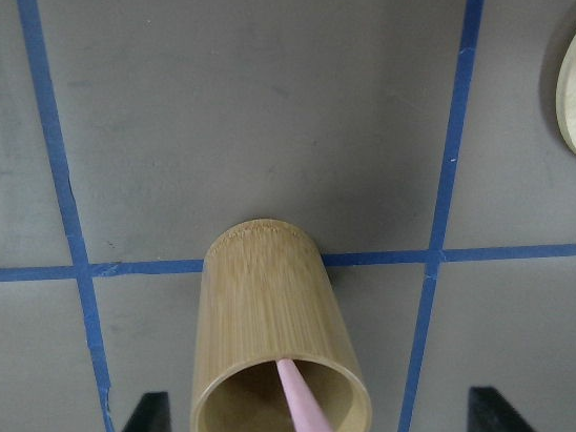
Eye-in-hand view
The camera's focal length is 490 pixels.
The surface at column 33, row 75 is at a depth of 26.2 centimetres.
The camera is separated from the surface at column 233, row 172 by 29.9 centimetres.
Straight-line distance, the surface at column 16, row 412 to the surface at column 233, row 172: 25.3 centimetres.
The distance between the camera and the surface at column 16, row 412 comes out to 36.1 centimetres.
The range from the camera to the surface at column 413, row 13 is 27.1 centimetres.
